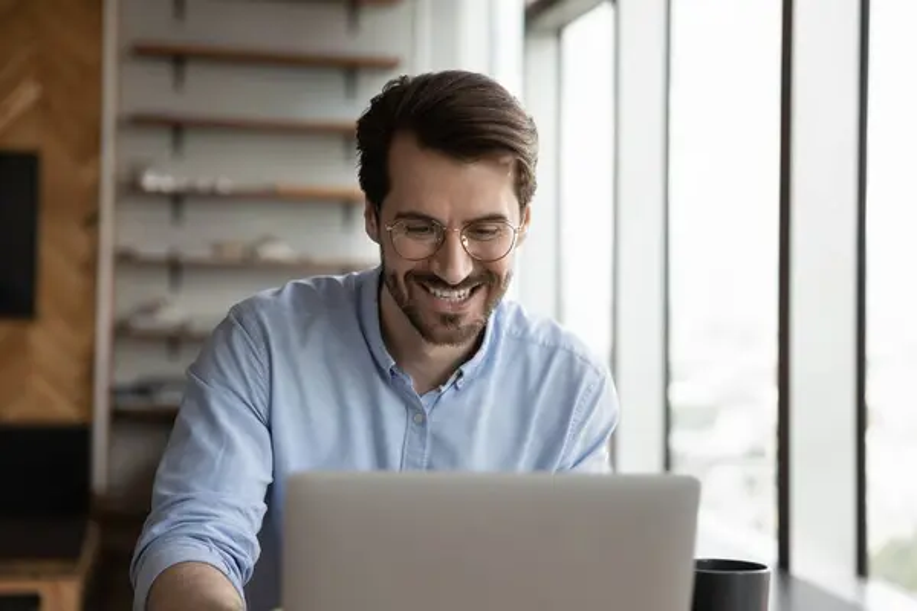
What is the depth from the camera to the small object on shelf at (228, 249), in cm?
624.6
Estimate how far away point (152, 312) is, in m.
6.258
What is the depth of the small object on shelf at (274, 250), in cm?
630.7
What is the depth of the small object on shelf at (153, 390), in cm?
622.3
